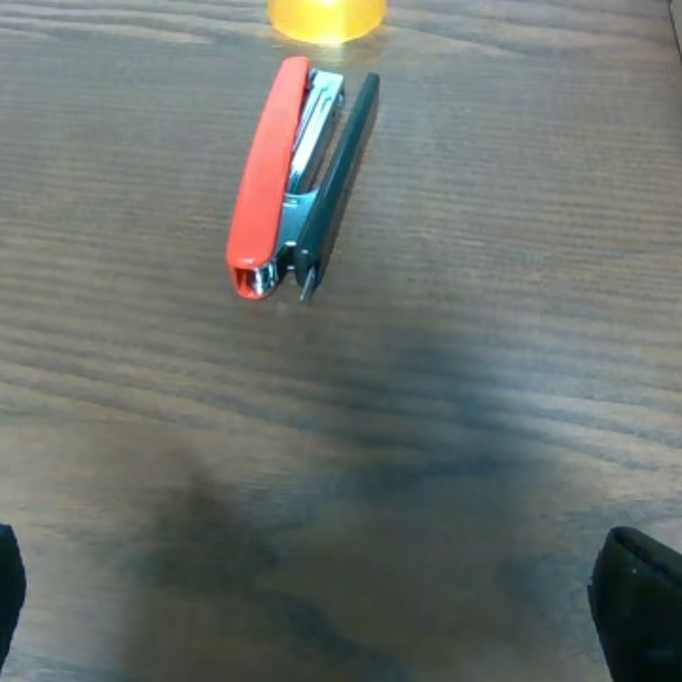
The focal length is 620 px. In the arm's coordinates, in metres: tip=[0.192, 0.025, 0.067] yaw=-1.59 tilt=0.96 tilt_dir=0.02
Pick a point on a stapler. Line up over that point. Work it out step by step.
Stapler: at (287, 209)
Spot straight below the gripper: (312, 610)
Error right in the image ≈ -0.008 m
Error up in the image ≈ 0.121 m
Image right, in the arm's axes = (cos(yaw), sin(yaw)) = (cos(-1.59), sin(-1.59)) = (-0.019, -1.000)
Image up, in the arm's axes = (-sin(yaw), cos(yaw)) = (1.000, -0.019)
Move = error right · image right + error up · image up = -0.008 · (-0.019, -1.000) + 0.121 · (1.000, -0.019) = (0.121, 0.006) m
Target = tip + move = (0.192, 0.025) + (0.121, 0.006) = (0.313, 0.031) m
Distance to move = √(0.121² + 0.006²) = 0.121 m
Lined up before moving (within 0.02 m)? 0.121 ≥ 0.02, so no
